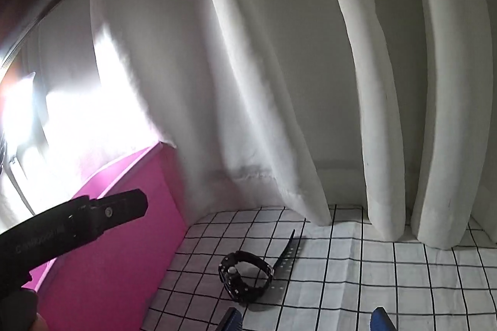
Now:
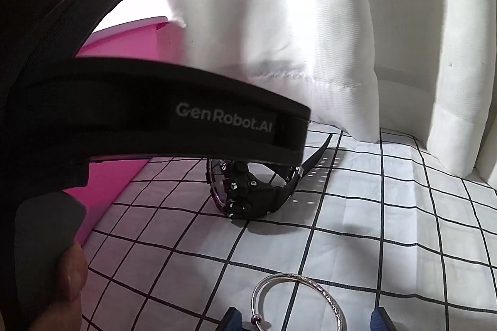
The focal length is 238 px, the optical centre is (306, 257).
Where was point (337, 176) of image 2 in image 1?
[298, 264]
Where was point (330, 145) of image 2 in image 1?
[295, 235]
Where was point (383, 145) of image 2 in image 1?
[333, 227]
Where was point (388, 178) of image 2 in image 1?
[331, 260]
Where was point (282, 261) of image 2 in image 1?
[266, 326]
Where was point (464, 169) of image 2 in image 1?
[394, 236]
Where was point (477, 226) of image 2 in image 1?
[394, 284]
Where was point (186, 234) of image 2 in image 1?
[214, 313]
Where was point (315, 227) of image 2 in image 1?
[283, 304]
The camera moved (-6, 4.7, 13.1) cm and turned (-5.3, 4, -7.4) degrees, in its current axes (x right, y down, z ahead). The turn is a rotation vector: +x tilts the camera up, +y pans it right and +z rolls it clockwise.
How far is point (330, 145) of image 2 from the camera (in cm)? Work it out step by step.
Same point in image 1: (295, 235)
Lens distortion: too large to triangulate
Depth by eye: about 23.3 cm
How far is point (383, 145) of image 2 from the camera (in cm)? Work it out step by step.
Same point in image 1: (333, 227)
Lens distortion: too large to triangulate
Depth by eye: about 23.6 cm
